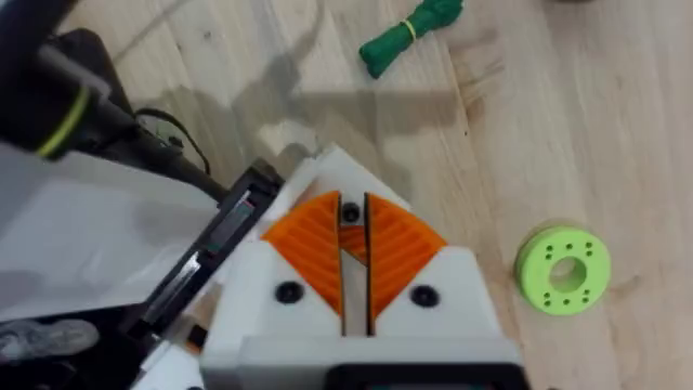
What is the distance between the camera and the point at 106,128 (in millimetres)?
174

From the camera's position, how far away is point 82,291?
14.6cm

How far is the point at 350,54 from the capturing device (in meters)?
0.356

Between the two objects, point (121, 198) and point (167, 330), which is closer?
point (121, 198)

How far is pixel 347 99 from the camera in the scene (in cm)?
36.4

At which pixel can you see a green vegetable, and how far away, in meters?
[412, 26], 0.333 meters

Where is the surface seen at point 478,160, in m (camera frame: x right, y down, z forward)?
(0.122, -0.027, 0.380)

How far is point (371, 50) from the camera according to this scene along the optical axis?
1.096ft

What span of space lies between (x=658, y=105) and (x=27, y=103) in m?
0.471

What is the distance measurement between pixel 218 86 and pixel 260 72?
0.132ft

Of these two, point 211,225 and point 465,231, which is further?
point 465,231

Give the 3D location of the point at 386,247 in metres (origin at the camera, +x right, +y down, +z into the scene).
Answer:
(0.014, 0.024, 0.164)

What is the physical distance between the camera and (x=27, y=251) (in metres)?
0.122

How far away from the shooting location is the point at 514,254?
15.78 inches

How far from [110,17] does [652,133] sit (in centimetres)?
51.0

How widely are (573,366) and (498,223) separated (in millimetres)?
188

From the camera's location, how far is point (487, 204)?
1.277 feet

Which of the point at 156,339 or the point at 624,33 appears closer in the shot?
the point at 156,339
